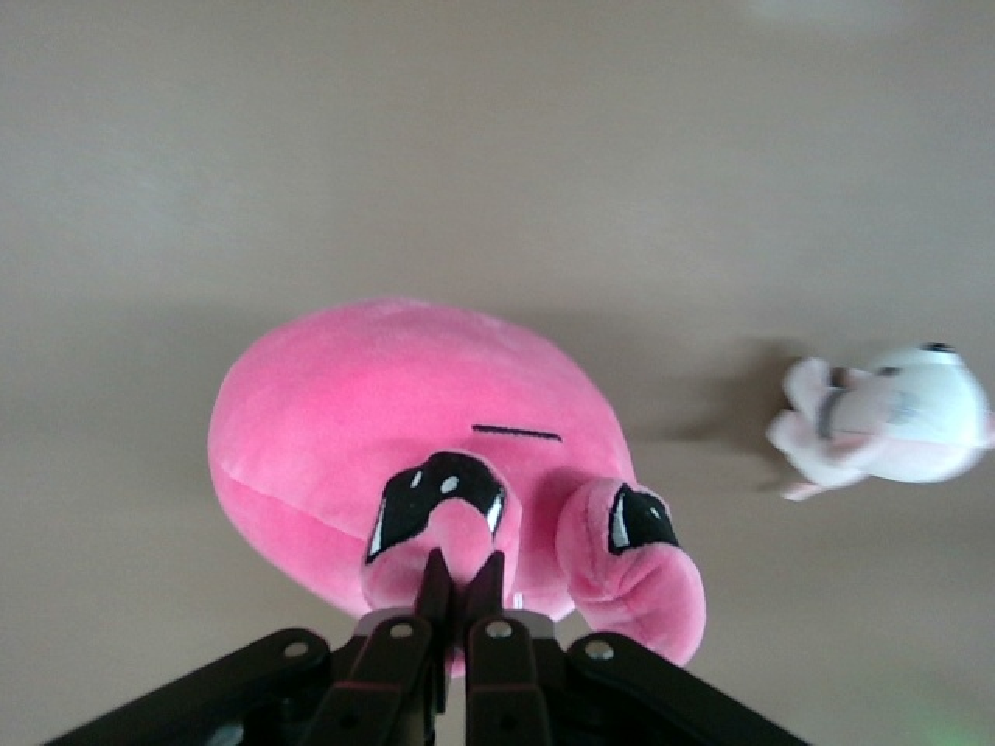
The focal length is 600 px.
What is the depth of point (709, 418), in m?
0.592
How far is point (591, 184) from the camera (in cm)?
52.3
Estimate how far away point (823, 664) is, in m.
0.685
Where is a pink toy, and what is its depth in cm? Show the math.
Location: (384, 431)
Opposite edges: (209, 431), (660, 499)
Apparent size = sqrt((660 - 209)^2 + (499 - 431)^2) = 456 px
Physical size ≈ 15.3 cm
Distance from the camera = focal length * physical size / apparent size = 600 * 15.3 / 456 = 20.1 cm
